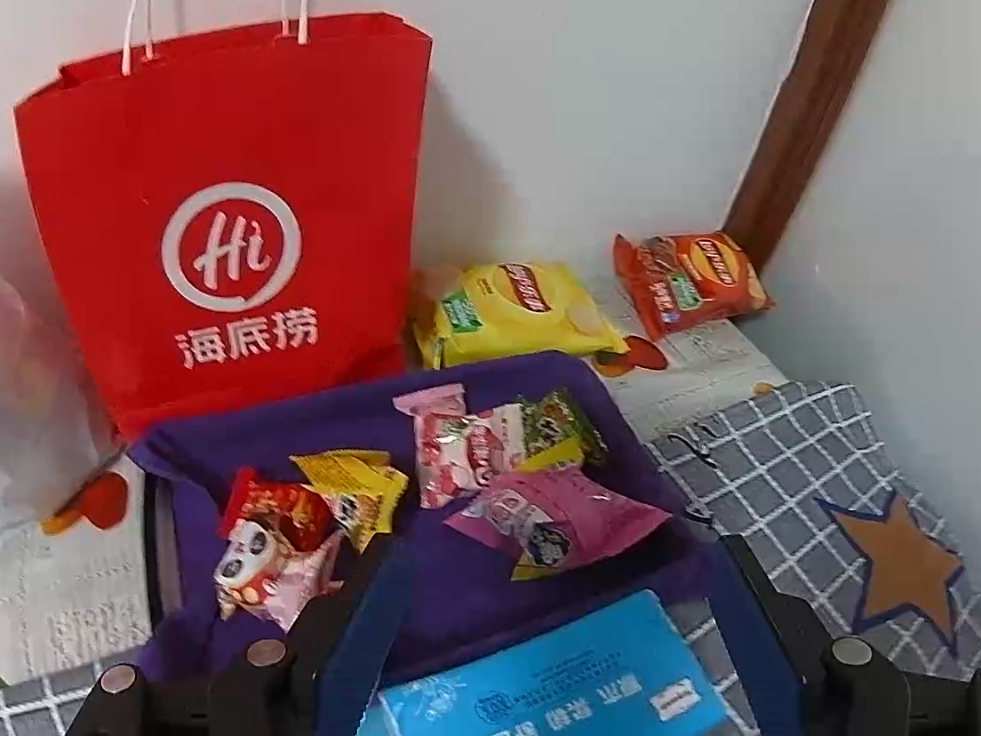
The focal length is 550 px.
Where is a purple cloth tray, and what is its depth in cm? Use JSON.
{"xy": [466, 609], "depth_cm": 30.1}
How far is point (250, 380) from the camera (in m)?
0.33
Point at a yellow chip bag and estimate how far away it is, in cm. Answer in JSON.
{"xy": [501, 308], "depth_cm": 45.0}
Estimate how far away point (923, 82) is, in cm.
40.4
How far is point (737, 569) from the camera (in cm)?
10.0
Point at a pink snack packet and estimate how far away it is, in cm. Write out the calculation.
Position in the image: (560, 521)
Edges: (543, 470), (572, 567)
Size in pixels = √((572 - 543)² + (567 - 470)²) = 101 px
Real size ≈ 5.9 cm
Distance = focal length · real size / size in pixels = 550 · 5.9 / 101 = 32.1 cm
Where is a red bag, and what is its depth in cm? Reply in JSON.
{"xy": [224, 184], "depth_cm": 23.3}
